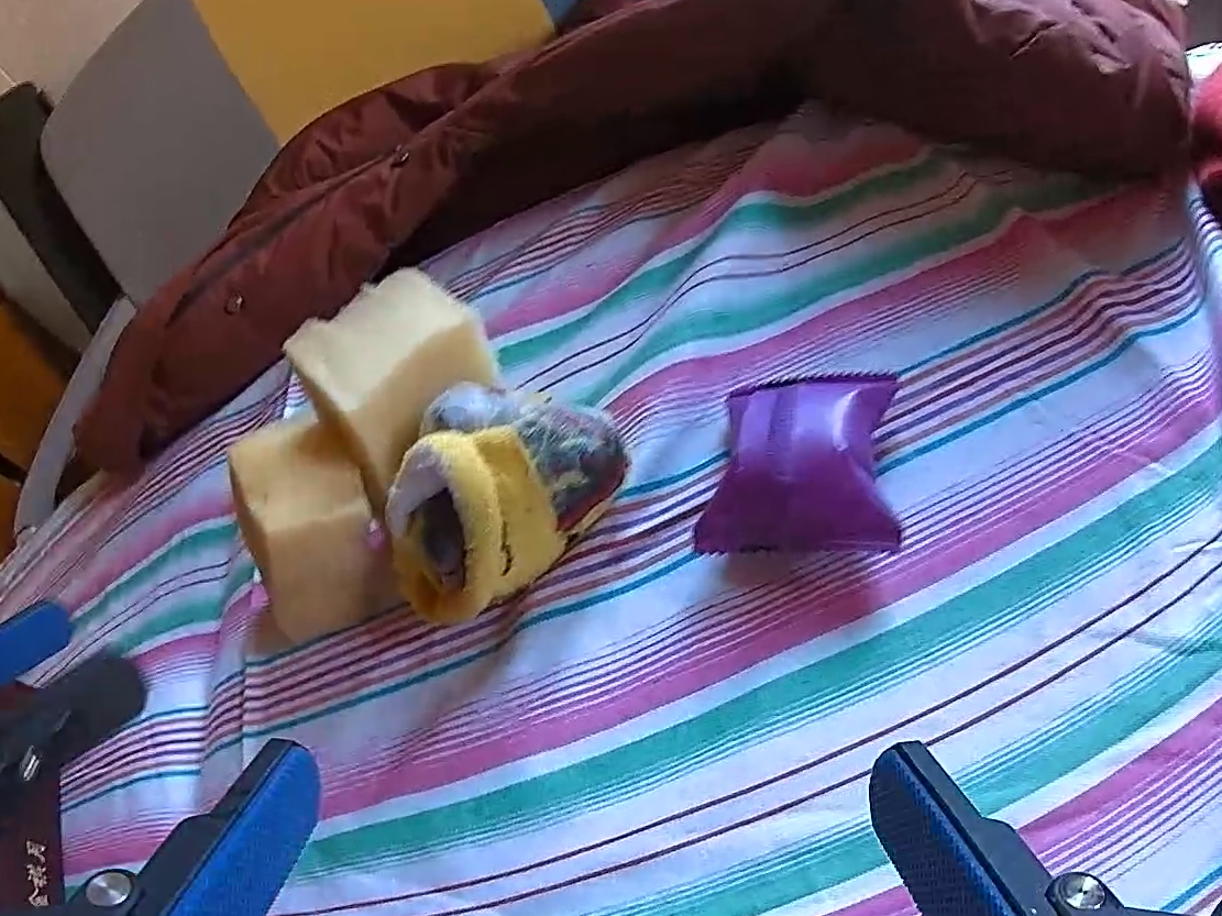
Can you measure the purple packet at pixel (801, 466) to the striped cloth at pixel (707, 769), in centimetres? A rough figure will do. 8 cm
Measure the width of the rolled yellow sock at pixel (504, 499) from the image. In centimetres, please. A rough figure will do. 7 cm
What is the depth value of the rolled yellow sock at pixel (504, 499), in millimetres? 183 mm
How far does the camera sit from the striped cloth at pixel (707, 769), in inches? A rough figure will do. 7 in
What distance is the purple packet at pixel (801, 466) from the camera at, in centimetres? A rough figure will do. 17 cm
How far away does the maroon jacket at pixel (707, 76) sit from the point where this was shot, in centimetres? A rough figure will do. 26 cm
